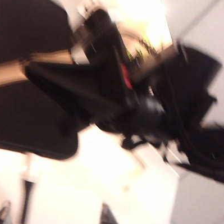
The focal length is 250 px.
left or right the plug at (30, 171): Left.
left or right the phone at (21, 50): Left.
vertical aim offset for the phone at (21, 50), gripper frame: Up: 2.5 centimeters.
